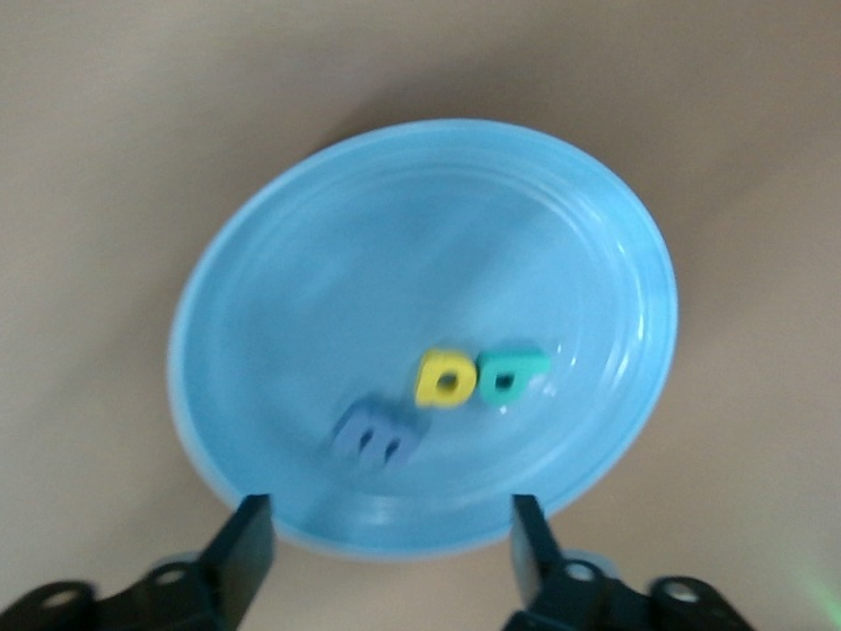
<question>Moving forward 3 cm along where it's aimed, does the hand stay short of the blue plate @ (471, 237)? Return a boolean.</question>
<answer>True</answer>
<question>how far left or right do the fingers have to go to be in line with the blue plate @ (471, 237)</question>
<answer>Right 2.8 cm</answer>
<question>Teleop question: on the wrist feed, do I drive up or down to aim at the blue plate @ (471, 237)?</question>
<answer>Up</answer>
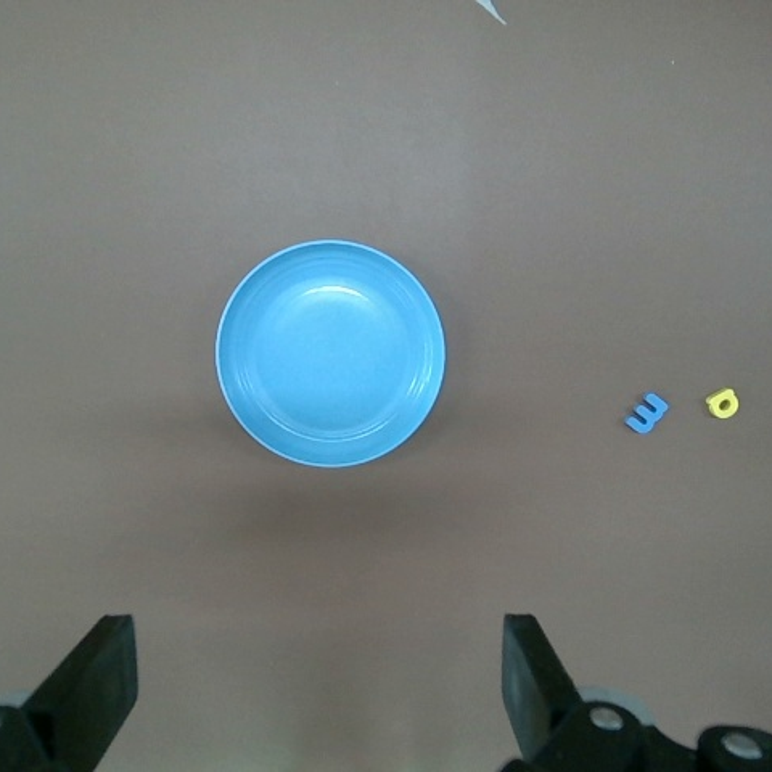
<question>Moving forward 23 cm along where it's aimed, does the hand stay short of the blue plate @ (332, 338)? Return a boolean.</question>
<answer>True</answer>
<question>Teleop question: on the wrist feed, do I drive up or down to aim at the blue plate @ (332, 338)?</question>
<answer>Up</answer>
